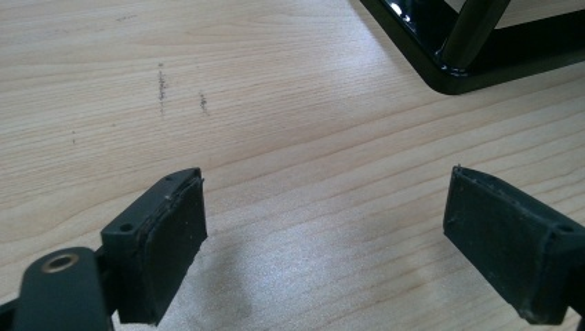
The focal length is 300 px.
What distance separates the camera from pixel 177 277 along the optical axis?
77 mm

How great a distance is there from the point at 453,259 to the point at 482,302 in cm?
1.6

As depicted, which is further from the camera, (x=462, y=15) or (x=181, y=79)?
(x=181, y=79)

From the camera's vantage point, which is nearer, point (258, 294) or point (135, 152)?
point (258, 294)

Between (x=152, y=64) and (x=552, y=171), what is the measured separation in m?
0.21

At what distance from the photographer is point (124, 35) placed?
18.6 centimetres

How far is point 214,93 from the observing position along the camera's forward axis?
0.523ft

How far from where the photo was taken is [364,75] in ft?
0.54

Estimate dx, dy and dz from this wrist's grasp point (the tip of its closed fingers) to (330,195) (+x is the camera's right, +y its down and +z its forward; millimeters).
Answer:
(6, 5, 14)

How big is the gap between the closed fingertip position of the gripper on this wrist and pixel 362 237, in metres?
0.03

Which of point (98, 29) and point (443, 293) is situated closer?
point (443, 293)

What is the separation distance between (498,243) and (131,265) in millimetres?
86

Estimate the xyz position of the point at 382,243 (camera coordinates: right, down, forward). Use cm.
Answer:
(3.5, 3.0, 11.6)

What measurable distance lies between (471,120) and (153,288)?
15.4 cm

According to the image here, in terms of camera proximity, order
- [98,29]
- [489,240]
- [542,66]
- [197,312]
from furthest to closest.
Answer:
[98,29], [542,66], [197,312], [489,240]

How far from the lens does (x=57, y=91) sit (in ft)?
0.53

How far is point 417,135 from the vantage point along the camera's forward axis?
0.471ft

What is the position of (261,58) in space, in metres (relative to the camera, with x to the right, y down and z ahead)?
(-0.018, -0.062, 0.174)

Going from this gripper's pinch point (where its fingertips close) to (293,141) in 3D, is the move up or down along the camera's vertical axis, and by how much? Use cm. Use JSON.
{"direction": "up", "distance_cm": 1.9}

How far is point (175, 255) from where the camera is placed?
0.08 meters

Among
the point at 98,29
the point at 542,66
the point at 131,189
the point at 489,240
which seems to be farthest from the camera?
the point at 98,29

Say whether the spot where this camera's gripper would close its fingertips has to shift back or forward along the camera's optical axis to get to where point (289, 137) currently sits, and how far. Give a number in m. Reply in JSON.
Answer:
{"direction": "forward", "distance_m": 0.030}

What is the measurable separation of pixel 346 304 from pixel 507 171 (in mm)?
94

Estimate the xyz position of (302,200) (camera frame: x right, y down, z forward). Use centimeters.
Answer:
(0.4, 1.5, 12.6)

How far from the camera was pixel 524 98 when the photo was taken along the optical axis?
15.6 cm

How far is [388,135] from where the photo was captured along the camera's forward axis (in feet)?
0.47

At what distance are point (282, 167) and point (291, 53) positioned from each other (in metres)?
0.08
